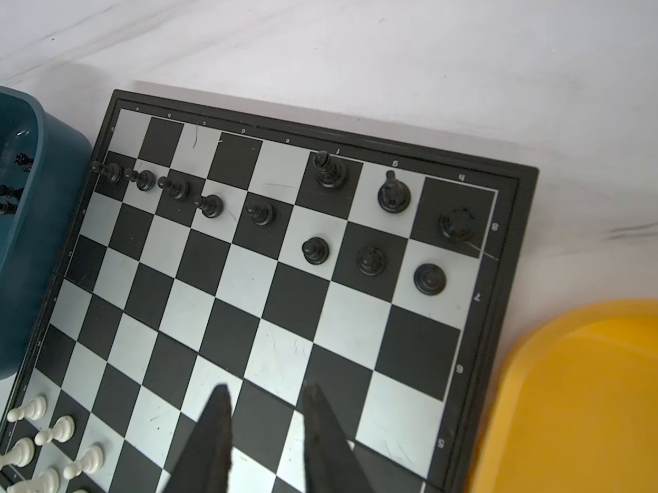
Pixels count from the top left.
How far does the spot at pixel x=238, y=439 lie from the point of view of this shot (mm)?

223 mm.

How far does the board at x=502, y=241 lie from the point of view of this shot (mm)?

204 mm.

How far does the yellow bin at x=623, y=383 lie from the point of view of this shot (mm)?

205 mm.

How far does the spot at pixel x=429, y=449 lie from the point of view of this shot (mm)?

204 mm.

